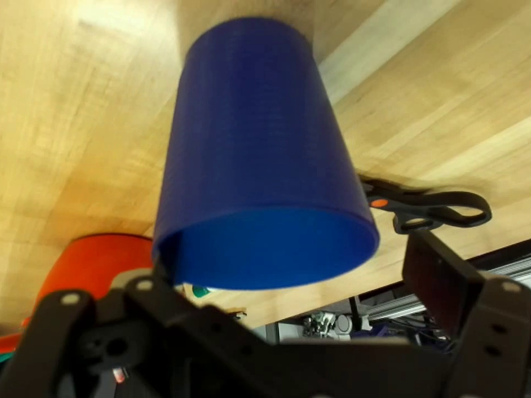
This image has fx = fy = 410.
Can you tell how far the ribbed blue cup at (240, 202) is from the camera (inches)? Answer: 4.4 in
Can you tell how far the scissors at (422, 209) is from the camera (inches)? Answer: 11.8 in
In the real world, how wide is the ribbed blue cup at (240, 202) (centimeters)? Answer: 6.6 cm
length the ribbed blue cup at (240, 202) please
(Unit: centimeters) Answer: 11.2 cm
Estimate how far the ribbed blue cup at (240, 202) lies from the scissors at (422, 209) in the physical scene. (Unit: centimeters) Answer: 23.5 cm
